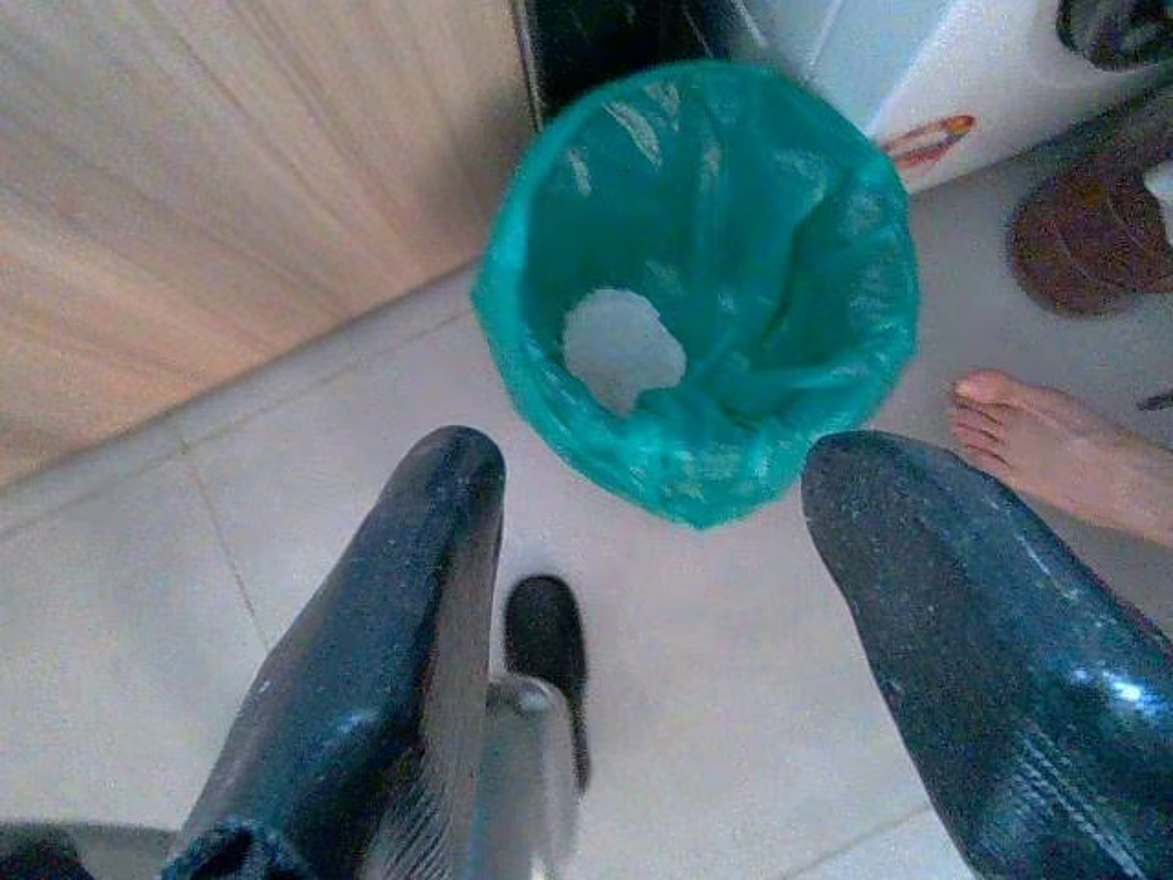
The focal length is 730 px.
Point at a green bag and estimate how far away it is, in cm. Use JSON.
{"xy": [702, 187], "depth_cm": 52.1}
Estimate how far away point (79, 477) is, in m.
0.704
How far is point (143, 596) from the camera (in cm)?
69.5
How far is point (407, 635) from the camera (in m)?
0.061
